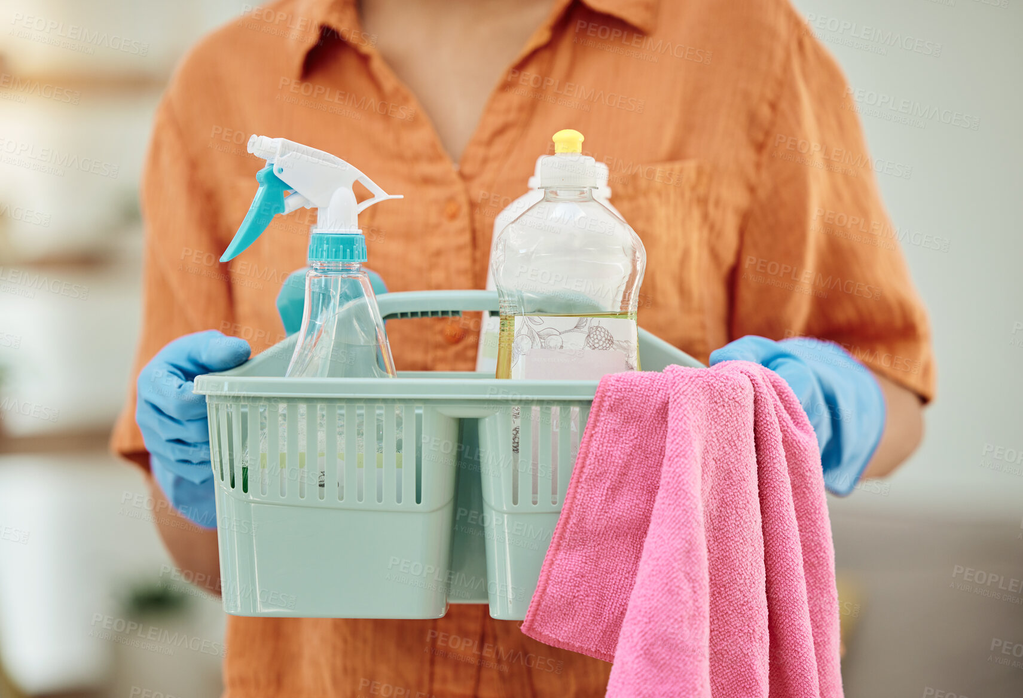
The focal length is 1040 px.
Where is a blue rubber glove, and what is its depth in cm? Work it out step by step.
Pixel: (184, 418)
Opposite edges: (178, 510), (188, 334)
Apparent size = sqrt((188 - 178)^2 + (510 - 334)^2) = 176 px
Real size ≈ 11.6 cm
Depth = focal length * real size / apparent size = 1040 * 11.6 / 176 = 68.5 cm
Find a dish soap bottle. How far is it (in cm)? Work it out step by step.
Pixel: (567, 278)
Opposite edges: (565, 378), (571, 129)
Apparent size = sqrt((571 - 565)^2 + (378 - 129)^2) = 249 px
Real size ≈ 15.6 cm
Depth = focal length * real size / apparent size = 1040 * 15.6 / 249 = 65.2 cm
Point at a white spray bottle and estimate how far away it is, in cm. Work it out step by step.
Pixel: (330, 257)
Opposite edges: (290, 141), (357, 376)
Apparent size = sqrt((357 - 290)^2 + (376 - 141)^2) = 244 px
Real size ≈ 14.6 cm
Depth = focal length * real size / apparent size = 1040 * 14.6 / 244 = 62.2 cm
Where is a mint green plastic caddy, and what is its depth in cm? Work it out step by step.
Pixel: (392, 483)
Opposite edges: (220, 511), (699, 364)
Apparent size = sqrt((699 - 220)^2 + (511 - 364)^2) = 501 px
Real size ≈ 27.3 cm
Depth = focal length * real size / apparent size = 1040 * 27.3 / 501 = 56.7 cm
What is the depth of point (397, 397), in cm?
55.0
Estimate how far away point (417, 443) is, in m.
0.561
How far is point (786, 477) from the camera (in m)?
0.567
